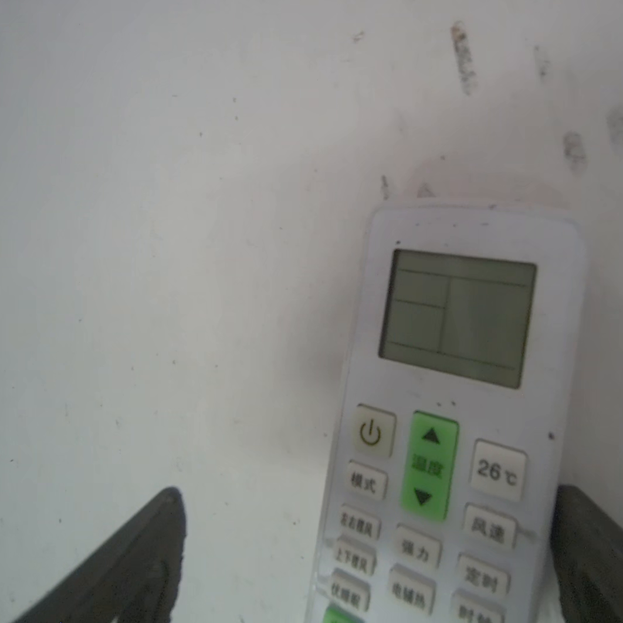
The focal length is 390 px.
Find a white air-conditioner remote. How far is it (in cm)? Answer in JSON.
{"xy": [457, 407], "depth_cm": 8.4}
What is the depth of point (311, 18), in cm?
13.6
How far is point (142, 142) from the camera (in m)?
0.173
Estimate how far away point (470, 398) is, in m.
0.083
